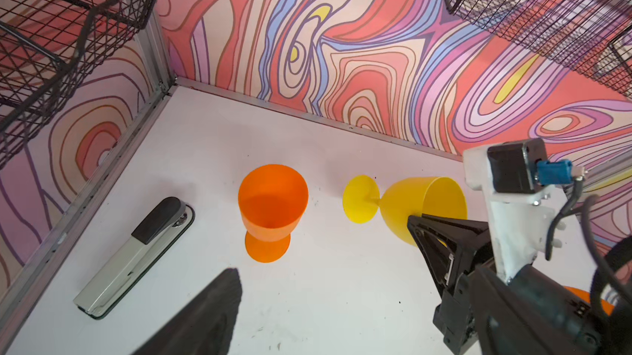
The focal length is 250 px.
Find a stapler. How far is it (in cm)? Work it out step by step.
Pixel: (171, 217)
Edges: (122, 245), (148, 270)
Size in the image = √((148 - 122)² + (270 - 245)²) = 36 px
Physical size ≈ 5.2 cm
Distance = focal length × physical size / size in the image = 250 × 5.2 / 36 = 36.1 cm
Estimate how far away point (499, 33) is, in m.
0.479
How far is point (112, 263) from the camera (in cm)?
32.2
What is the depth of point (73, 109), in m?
0.377
